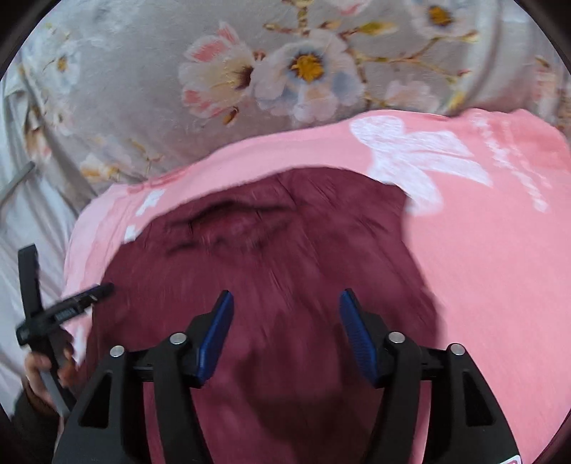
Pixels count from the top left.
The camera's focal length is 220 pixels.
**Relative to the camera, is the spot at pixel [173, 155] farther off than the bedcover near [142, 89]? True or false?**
true

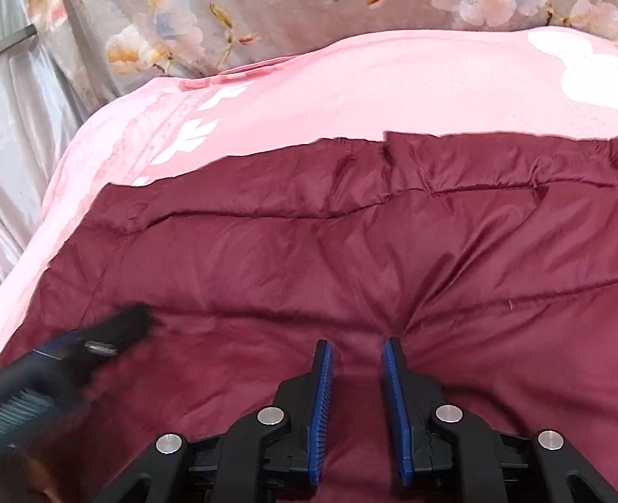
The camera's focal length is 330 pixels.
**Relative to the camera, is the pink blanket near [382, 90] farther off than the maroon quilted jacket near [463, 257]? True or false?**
true

